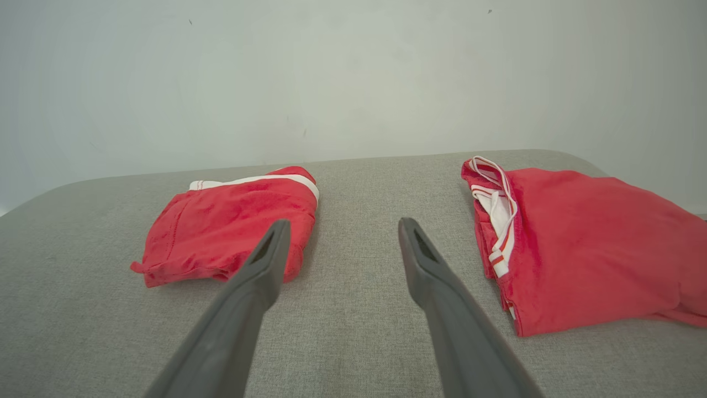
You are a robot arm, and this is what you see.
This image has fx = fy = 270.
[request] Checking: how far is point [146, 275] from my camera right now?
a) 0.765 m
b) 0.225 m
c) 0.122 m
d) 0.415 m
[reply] b)
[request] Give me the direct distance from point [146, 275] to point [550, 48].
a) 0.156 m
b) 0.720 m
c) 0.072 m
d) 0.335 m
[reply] b)
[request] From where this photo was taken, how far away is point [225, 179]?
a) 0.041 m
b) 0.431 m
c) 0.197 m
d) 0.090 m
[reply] b)
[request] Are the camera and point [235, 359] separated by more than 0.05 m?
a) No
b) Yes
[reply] b)
